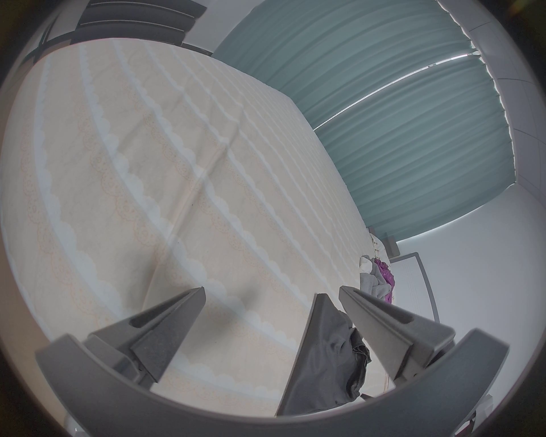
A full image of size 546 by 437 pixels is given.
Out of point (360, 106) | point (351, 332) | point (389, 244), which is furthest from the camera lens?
point (389, 244)

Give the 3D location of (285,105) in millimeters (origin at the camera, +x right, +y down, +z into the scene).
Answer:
(78, -667, 737)

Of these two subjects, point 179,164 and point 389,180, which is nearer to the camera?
point 179,164

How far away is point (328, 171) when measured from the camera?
778 mm

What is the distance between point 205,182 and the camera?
17.1 centimetres

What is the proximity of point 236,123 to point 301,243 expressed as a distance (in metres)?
0.28

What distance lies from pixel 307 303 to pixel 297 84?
177.0cm

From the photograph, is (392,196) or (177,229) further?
(392,196)

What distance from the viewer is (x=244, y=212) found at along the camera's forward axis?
8.08 inches

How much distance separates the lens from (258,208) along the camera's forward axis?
231mm

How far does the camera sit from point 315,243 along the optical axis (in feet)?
1.09

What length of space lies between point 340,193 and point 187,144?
32.11 inches

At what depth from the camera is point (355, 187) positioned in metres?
1.50

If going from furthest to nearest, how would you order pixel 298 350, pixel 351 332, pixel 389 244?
1. pixel 389 244
2. pixel 351 332
3. pixel 298 350

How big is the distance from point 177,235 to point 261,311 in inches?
5.13

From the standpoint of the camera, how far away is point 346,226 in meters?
0.63

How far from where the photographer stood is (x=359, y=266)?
1.876 ft

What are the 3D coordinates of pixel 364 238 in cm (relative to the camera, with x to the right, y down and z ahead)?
(68.1, 14.8, 97.4)

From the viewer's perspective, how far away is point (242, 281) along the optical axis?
0.531 ft

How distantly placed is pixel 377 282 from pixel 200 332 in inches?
27.11

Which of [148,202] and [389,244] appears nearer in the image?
[148,202]

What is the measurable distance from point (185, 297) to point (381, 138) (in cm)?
173.7

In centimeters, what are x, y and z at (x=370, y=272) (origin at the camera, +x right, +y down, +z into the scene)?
(46.5, 25.7, 60.1)
